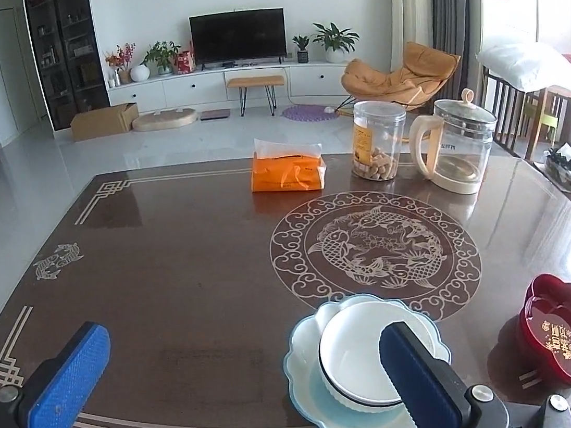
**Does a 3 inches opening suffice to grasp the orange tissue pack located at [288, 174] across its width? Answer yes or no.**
No

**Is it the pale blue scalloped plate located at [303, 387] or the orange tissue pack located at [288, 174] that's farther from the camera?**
The orange tissue pack, by depth.

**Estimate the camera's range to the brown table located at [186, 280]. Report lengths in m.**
The depth is 0.473 meters.

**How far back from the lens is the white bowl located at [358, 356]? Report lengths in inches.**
Close to 11.5 inches.

